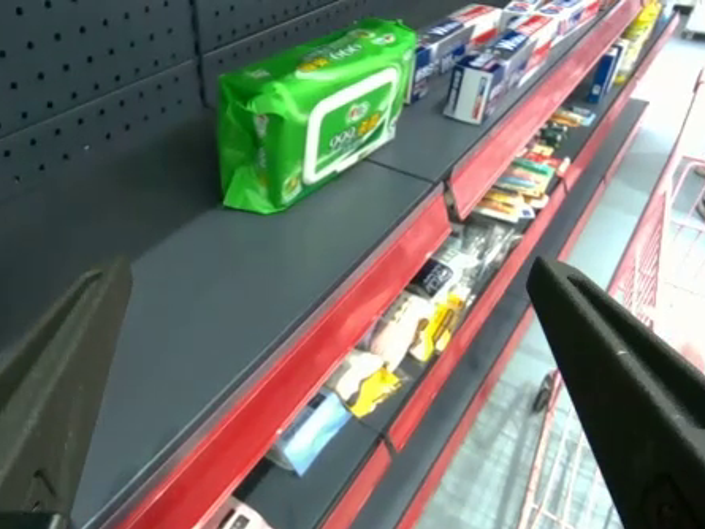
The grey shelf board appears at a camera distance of 36.5 cm.
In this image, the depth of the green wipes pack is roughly 39.2 cm.
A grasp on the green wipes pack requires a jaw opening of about 11.1 cm.
